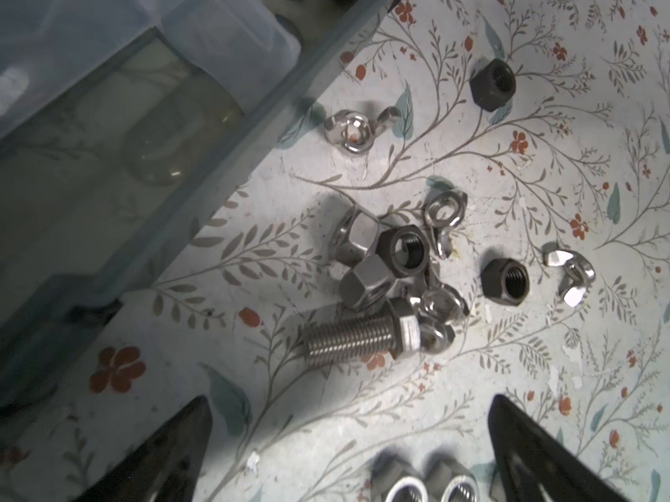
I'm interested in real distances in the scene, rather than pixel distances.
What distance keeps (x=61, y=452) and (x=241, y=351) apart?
0.202 feet

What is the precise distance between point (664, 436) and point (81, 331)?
36.3cm

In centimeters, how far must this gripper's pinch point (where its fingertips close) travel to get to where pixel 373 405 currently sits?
4.6

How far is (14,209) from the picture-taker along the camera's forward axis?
100 mm

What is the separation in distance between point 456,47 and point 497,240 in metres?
0.114

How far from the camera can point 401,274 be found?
0.435 ft

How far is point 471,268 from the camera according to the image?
160 mm

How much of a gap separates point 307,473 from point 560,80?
0.285m

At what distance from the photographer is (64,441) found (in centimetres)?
10.0

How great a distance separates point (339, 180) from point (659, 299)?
0.932 feet

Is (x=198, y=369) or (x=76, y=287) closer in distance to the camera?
(x=76, y=287)

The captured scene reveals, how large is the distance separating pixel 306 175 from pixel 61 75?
0.292 feet

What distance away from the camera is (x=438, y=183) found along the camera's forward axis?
0.158 m

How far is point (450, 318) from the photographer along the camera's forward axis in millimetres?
138

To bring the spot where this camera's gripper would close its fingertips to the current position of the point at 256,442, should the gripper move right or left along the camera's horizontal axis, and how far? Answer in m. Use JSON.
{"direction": "left", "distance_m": 0.037}

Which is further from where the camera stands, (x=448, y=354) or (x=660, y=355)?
(x=660, y=355)

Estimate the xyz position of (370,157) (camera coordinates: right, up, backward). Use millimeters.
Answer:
(19, 46, -146)

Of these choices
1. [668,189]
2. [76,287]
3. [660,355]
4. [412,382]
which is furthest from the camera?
[668,189]

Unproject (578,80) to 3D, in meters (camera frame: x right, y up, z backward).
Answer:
(0.187, 0.123, -0.207)

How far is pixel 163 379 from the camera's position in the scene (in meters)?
0.110

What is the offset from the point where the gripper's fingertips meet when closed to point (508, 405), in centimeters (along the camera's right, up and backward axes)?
(4.9, 0.6, 1.1)

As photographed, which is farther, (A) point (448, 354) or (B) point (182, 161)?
(A) point (448, 354)

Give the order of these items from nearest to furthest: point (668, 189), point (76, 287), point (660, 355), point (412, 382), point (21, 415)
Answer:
point (76, 287) → point (21, 415) → point (412, 382) → point (660, 355) → point (668, 189)

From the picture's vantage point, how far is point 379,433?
0.135 m

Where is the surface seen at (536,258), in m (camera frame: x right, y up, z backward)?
(0.132, -0.005, -0.178)

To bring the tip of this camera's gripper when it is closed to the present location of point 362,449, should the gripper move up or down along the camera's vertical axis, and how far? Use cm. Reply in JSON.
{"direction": "down", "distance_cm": 3.7}

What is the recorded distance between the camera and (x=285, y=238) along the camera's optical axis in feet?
0.421
